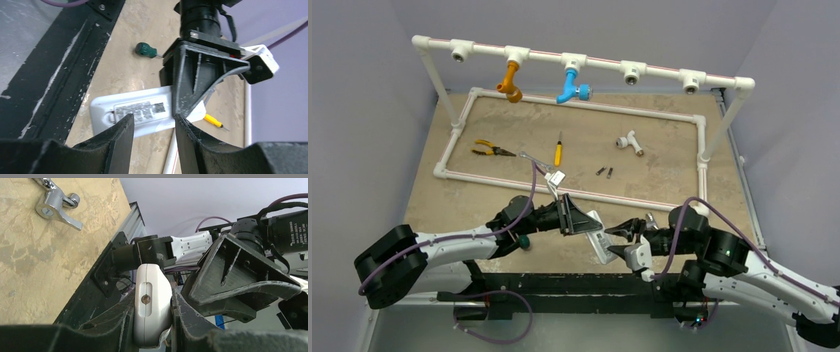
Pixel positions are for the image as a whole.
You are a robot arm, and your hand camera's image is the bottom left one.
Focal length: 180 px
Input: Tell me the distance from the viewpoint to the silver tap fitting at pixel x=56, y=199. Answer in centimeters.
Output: 28.1 cm.
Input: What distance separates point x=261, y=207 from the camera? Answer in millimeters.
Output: 626 mm.
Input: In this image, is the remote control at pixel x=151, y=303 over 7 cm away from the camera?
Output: Yes.
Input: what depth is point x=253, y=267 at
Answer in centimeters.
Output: 19.2 cm.
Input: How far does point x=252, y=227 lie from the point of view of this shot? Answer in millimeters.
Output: 258 mm.
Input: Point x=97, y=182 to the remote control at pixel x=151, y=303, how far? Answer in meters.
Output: 0.431 m.
